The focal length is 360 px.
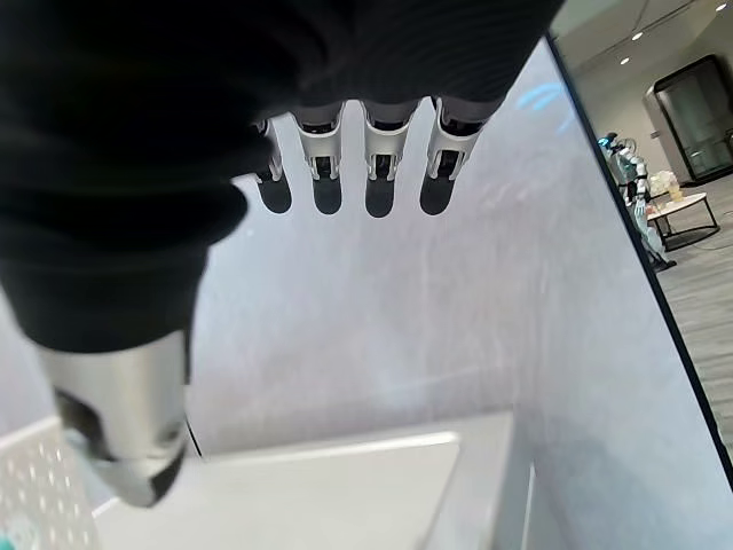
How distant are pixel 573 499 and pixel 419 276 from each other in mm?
229

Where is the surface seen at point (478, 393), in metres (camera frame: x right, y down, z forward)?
(0.120, 0.094, 0.336)

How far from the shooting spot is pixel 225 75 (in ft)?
0.162

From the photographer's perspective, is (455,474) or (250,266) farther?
(250,266)

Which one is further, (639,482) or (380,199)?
(639,482)

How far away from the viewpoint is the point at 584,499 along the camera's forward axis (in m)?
0.304

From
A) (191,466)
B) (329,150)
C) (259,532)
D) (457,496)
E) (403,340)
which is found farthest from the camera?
(191,466)

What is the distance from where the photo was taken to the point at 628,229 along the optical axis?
0.264 metres

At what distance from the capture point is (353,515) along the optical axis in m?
0.234

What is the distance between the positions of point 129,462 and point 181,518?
0.325m

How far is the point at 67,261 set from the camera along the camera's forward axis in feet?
0.197

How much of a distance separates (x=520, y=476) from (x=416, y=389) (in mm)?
136

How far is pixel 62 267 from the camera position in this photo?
61mm

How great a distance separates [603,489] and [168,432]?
1.141ft

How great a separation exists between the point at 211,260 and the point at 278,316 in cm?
11.5

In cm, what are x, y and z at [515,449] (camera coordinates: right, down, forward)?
(11.3, 10.7, 24.6)

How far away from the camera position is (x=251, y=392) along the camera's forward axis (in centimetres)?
47.4

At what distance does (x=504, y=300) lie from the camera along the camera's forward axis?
0.314 metres

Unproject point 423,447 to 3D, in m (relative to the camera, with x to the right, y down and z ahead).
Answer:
(0.058, 0.121, 0.282)

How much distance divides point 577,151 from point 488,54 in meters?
0.260

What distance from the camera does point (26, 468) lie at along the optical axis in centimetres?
23.5

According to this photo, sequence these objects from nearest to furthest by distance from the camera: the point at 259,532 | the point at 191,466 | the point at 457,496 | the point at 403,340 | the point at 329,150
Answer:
the point at 329,150 → the point at 457,496 → the point at 259,532 → the point at 403,340 → the point at 191,466

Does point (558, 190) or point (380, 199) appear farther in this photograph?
point (558, 190)
